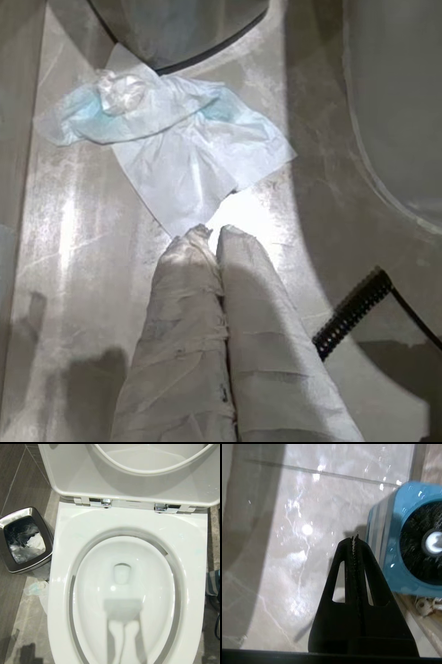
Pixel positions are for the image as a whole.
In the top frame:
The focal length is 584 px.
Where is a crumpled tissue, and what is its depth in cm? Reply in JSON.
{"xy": [167, 131], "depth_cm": 63.4}
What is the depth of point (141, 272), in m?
0.63
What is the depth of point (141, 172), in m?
0.64
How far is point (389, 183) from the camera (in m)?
0.63
